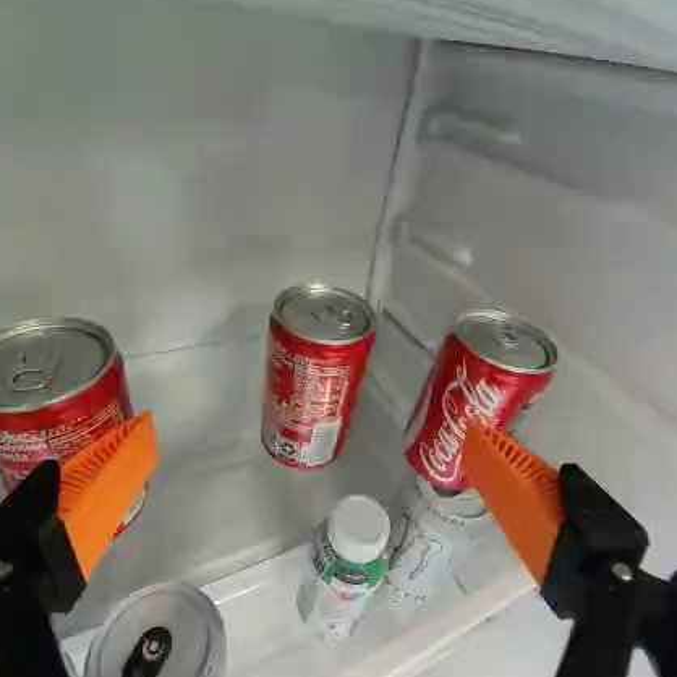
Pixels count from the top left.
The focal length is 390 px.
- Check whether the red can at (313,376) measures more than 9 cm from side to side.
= No
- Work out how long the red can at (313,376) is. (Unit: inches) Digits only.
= 4.1
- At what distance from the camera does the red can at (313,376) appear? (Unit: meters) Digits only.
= 0.185
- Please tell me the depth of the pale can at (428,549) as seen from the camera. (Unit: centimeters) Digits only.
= 27.2
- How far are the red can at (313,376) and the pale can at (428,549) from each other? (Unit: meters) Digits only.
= 0.176
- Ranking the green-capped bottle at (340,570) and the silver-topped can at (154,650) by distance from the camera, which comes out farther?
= green-capped bottle
